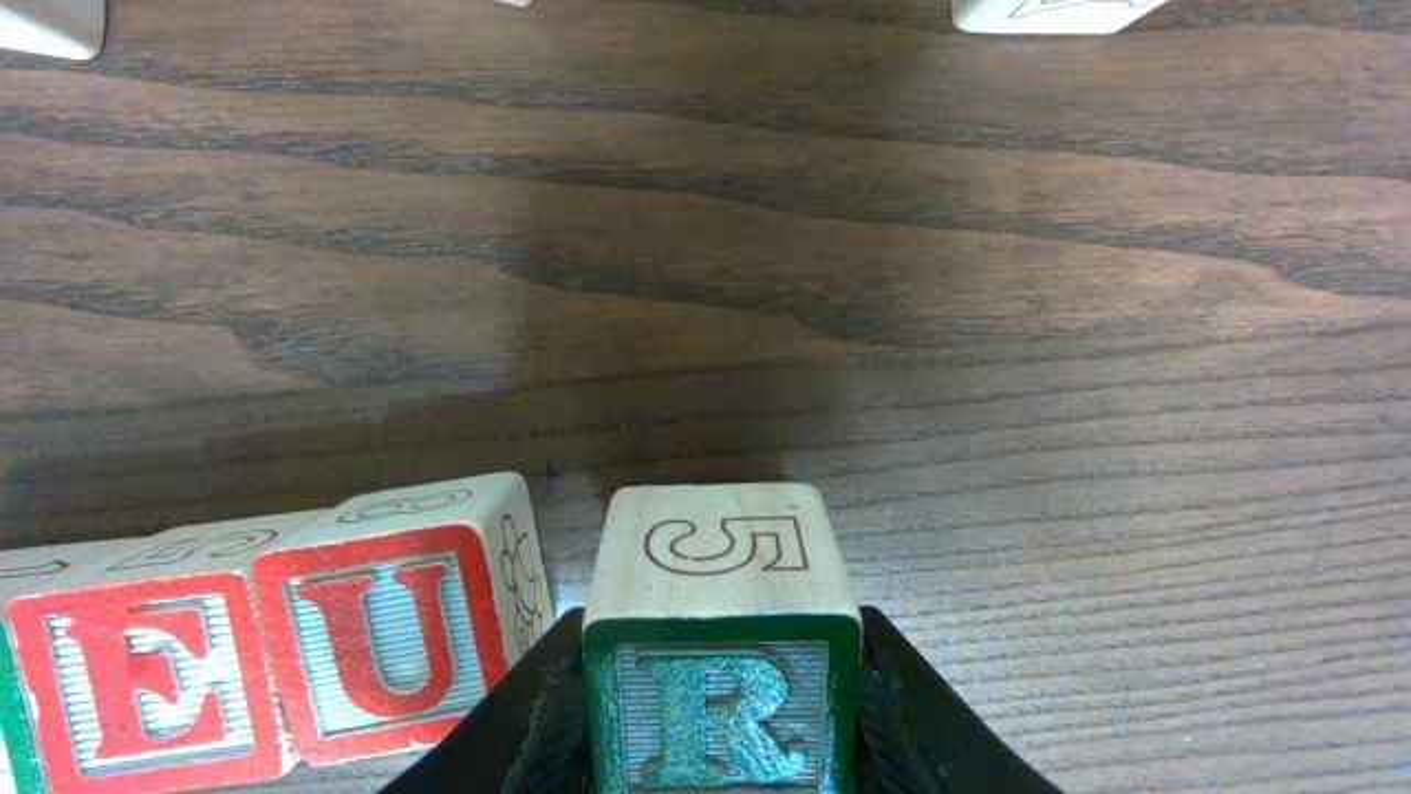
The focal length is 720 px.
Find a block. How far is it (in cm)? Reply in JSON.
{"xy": [722, 625], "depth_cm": 7.6}
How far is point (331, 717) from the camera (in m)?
0.094
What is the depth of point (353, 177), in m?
0.115
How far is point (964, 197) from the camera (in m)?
0.122
